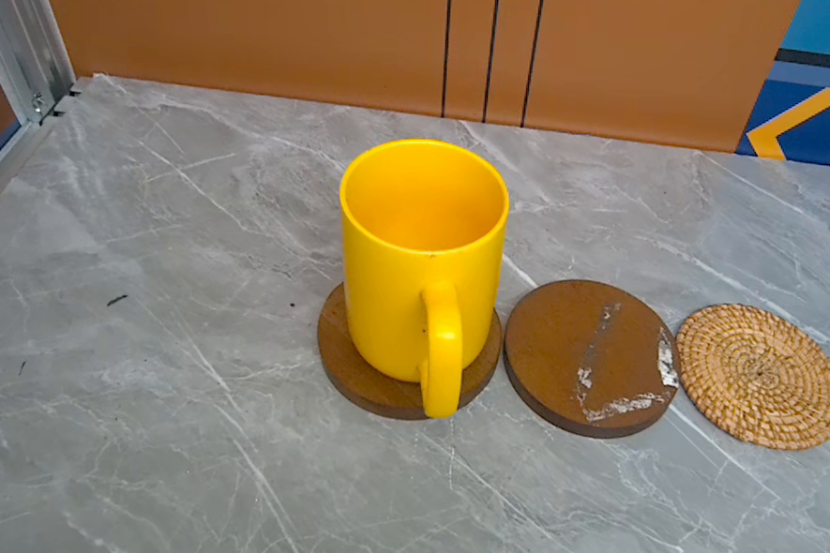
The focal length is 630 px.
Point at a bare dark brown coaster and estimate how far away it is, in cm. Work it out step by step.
Location: (589, 345)
Opposite edges: (505, 358), (672, 358)
Size in pixels = 672 - 505 = 167 px
Physical size ≈ 10.3 cm
Depth = focal length * physical size / size in pixels = 630 * 10.3 / 167 = 38.9 cm
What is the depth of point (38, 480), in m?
0.307
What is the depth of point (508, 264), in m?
0.441
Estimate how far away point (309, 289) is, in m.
0.404
